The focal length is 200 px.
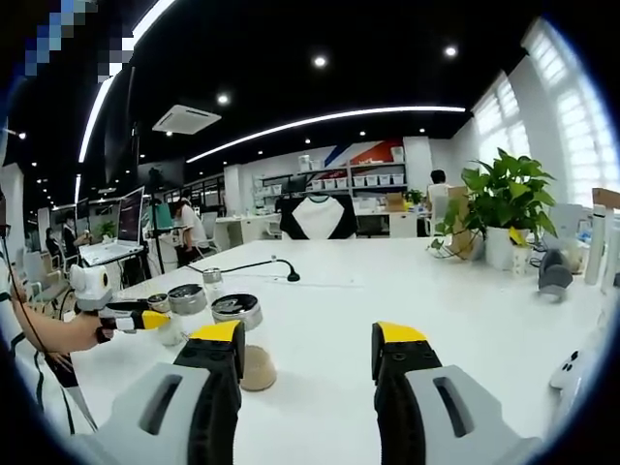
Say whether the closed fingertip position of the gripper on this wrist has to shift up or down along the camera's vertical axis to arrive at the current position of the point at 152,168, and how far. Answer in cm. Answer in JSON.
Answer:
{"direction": "up", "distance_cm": 70.0}

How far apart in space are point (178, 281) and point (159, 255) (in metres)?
1.447

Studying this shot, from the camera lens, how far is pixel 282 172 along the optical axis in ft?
17.996

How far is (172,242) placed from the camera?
2.026m

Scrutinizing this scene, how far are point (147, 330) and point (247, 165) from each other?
233.72 inches

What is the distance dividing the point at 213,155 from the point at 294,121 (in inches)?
104.00

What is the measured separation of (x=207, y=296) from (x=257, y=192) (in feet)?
18.095

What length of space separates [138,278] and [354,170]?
4919 millimetres

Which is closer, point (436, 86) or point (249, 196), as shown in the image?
point (436, 86)

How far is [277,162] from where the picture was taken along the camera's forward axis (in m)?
5.484

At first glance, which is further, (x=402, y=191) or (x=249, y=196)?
(x=249, y=196)

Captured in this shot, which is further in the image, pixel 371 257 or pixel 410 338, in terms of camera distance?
pixel 371 257

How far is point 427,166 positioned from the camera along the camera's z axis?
4.145 m

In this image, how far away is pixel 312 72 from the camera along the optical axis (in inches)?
87.89

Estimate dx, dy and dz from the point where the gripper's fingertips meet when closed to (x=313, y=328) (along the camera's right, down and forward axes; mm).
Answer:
(-2, 115, 207)

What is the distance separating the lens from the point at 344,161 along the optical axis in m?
5.080

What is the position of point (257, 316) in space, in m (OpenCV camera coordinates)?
(-0.052, 0.085, 0.192)

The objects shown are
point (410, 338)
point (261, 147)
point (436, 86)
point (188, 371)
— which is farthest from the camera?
point (261, 147)

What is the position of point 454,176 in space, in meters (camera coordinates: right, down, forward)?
(3.624, -1.375, 3.979)

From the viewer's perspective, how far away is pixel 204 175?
207.93 inches

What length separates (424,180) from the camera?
165.28 inches

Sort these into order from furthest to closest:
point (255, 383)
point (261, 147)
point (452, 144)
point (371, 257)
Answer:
point (261, 147) → point (452, 144) → point (371, 257) → point (255, 383)

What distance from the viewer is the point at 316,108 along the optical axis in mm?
3413

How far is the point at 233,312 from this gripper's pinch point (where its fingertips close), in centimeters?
10.1

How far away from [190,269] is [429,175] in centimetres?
505.3

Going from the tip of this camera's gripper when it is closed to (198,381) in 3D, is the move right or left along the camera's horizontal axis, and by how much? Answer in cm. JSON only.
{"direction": "left", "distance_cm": 5.4}

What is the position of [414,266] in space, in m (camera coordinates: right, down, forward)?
(0.330, 0.108, 0.572)
